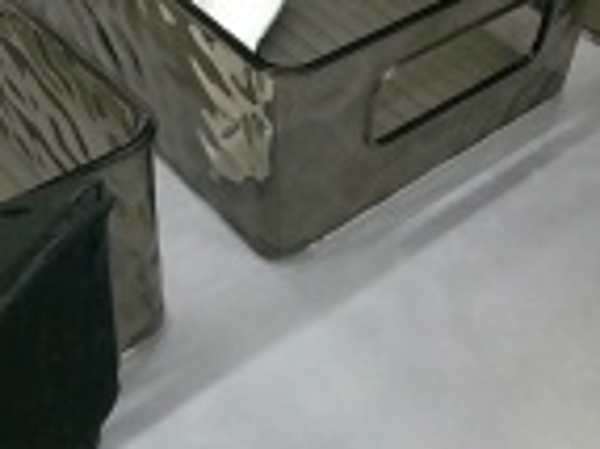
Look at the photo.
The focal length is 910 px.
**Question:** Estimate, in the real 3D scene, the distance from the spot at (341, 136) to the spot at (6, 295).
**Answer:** 7.7 in

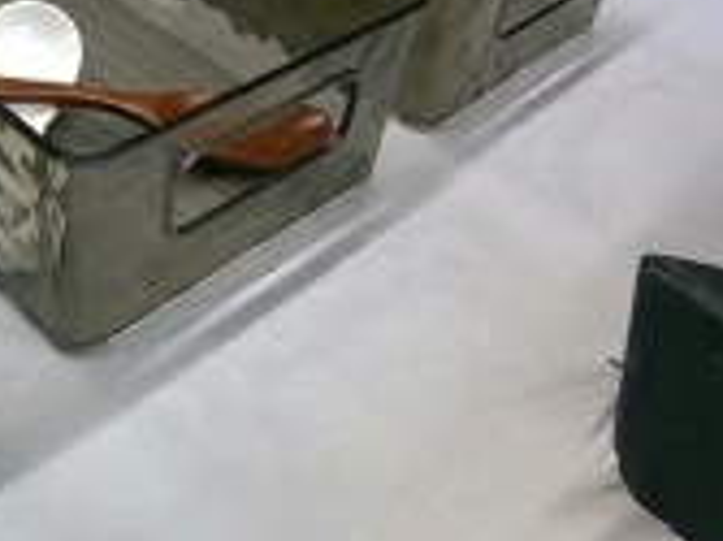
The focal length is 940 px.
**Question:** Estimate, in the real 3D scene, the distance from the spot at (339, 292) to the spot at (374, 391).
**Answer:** 1.7 in

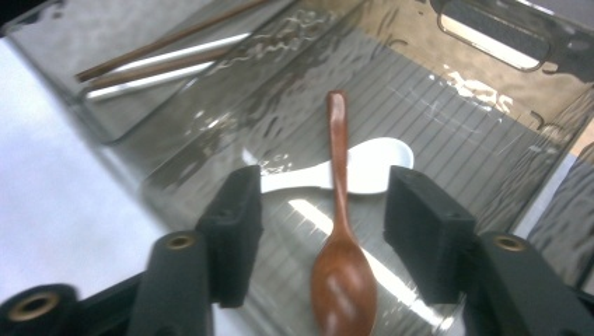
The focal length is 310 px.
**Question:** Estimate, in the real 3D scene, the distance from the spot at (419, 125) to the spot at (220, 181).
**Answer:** 6.6 in

